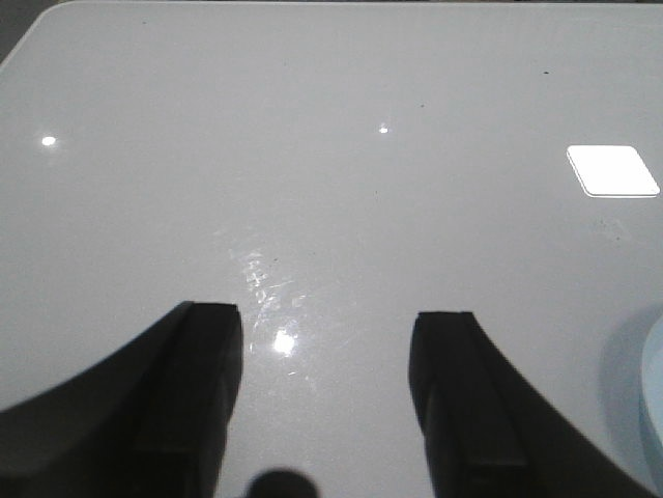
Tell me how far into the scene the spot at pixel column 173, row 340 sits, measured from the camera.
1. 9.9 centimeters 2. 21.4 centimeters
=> 1
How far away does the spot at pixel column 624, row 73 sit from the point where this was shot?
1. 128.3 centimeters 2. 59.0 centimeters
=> 2
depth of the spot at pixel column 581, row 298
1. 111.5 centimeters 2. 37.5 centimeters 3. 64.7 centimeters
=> 2
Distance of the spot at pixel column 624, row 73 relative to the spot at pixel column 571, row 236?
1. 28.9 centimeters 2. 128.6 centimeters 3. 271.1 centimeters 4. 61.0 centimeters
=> 1
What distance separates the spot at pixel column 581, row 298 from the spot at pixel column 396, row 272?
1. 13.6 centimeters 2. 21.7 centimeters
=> 1
